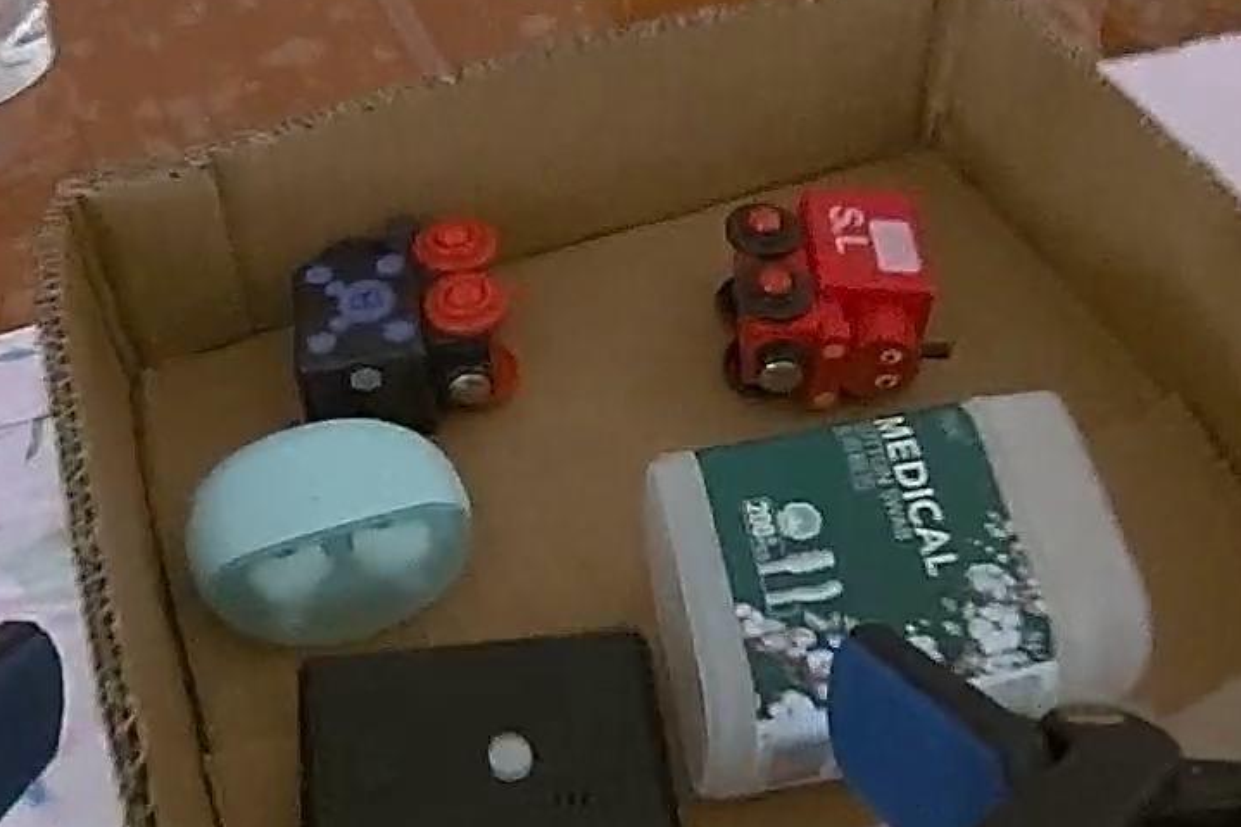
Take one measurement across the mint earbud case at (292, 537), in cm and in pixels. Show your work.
Actual span ≈ 5.8 cm
Opposite edges: (186, 549), (472, 517)
Apparent span = sqrt((472 - 186)^2 + (549 - 517)^2) = 288 px
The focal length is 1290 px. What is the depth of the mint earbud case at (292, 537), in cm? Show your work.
Depth = focal length * actual span / apparent span = 1290 * 5.8 / 288 = 26.0 cm
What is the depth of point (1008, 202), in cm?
33.2
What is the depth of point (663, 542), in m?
0.223
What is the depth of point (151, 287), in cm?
30.3
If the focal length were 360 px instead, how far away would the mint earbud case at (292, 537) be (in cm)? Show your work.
Depth = focal length * actual span / apparent span = 360 * 5.8 / 288 = 7.2 cm
